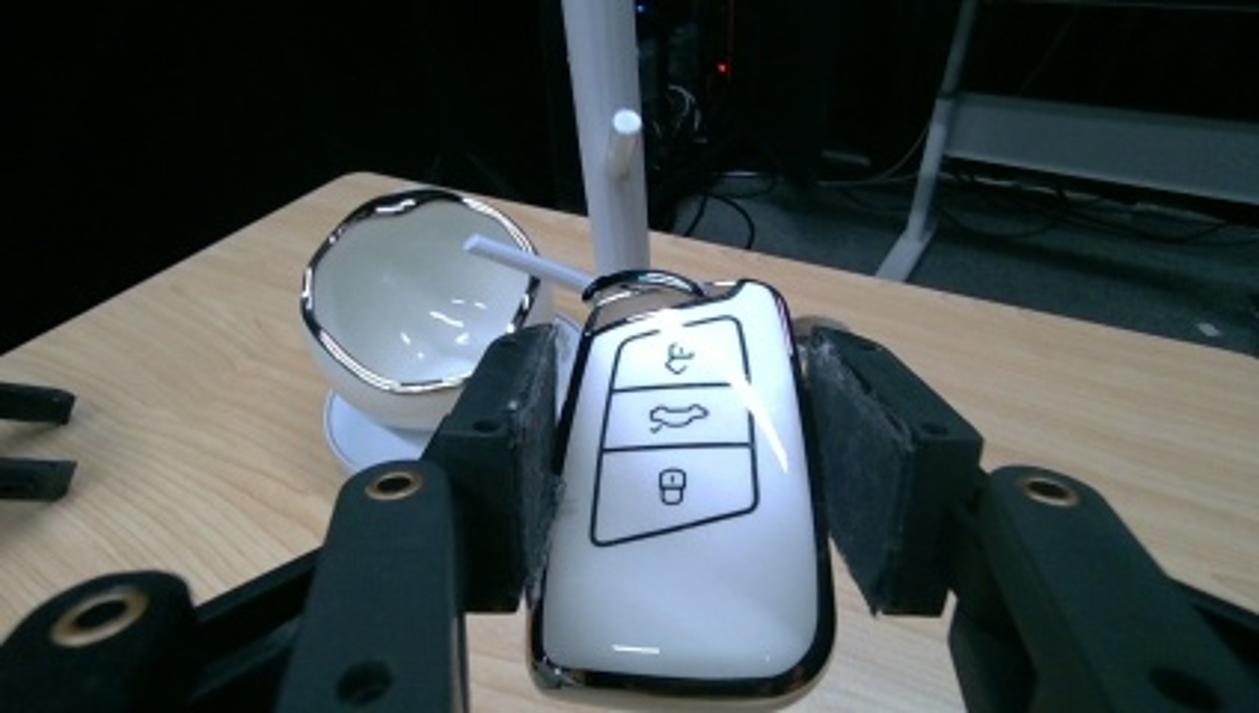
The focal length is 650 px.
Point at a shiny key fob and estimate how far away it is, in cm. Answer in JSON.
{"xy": [684, 601], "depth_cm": 8.1}
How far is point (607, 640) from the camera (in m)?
0.08
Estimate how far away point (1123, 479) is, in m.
0.32
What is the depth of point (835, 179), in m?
1.99
